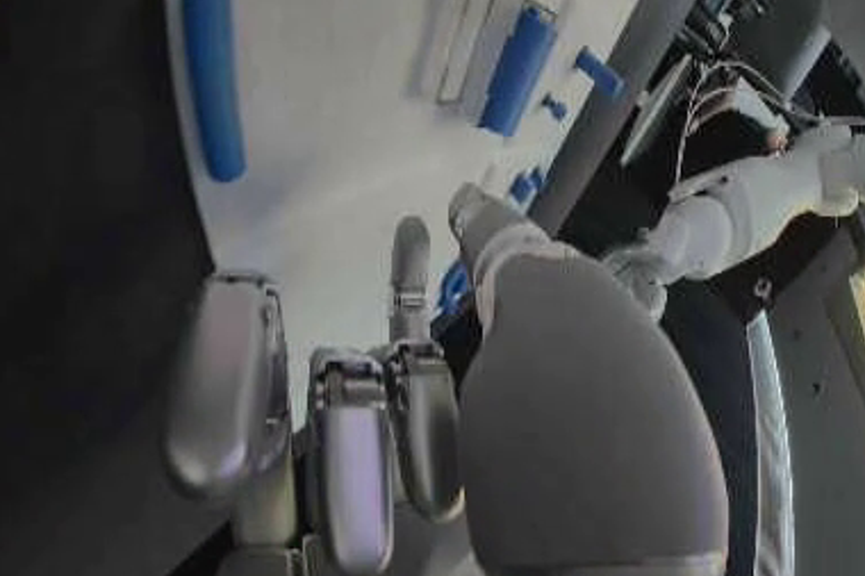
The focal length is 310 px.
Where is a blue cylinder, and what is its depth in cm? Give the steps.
Pixel: (522, 62)
Endpoints: (491, 130), (542, 14)
Apparent size = √((542 - 491)² + (130 - 14)²) = 127 px
Physical size ≈ 6.0 cm
Distance = focal length · physical size / apparent size = 310 · 6.0 / 127 = 14.6 cm
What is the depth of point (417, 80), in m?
0.136
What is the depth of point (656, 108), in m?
1.380
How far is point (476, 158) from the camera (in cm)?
22.9
